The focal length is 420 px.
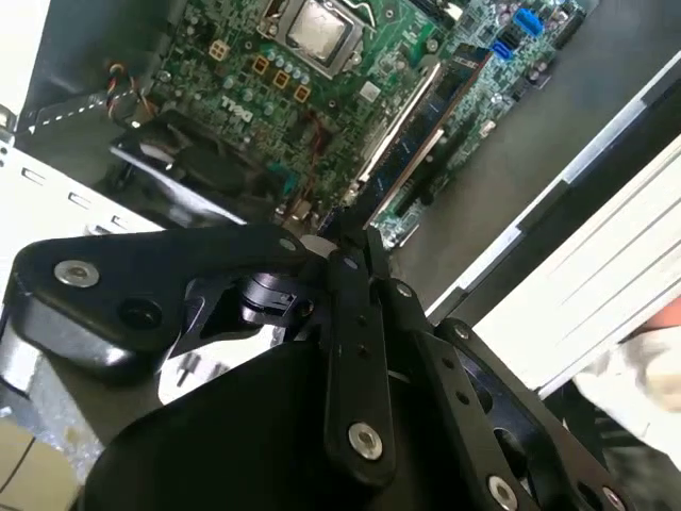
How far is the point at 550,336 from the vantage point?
1.554 feet

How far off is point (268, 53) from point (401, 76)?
100 millimetres

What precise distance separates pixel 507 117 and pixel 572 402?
0.858 metres

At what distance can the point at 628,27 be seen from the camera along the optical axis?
10.19 inches

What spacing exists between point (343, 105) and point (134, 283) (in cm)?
29.4

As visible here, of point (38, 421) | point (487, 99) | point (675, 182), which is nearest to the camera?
point (38, 421)

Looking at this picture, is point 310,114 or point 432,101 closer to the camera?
point 432,101

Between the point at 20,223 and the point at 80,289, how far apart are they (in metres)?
0.195

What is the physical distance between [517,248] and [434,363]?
0.156 meters

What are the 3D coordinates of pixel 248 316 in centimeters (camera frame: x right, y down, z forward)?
(-2.3, 1.5, 10.4)

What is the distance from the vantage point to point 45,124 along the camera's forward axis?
0.224m

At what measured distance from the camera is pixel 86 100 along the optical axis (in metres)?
0.256

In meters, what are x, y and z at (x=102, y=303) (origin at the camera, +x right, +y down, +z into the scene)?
(-0.037, 0.008, 0.066)

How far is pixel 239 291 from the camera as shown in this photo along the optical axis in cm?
10.4

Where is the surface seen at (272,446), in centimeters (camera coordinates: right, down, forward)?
(-1.0, 2.9, 6.4)

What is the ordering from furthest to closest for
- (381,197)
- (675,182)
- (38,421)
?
(675,182) > (381,197) > (38,421)

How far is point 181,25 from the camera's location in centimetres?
30.8

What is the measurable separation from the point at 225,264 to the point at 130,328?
2.8 cm

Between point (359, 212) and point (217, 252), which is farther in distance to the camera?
point (359, 212)

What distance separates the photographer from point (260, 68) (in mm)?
318

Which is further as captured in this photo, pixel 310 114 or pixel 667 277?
pixel 667 277

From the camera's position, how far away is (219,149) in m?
0.290

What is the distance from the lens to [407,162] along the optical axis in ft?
0.501
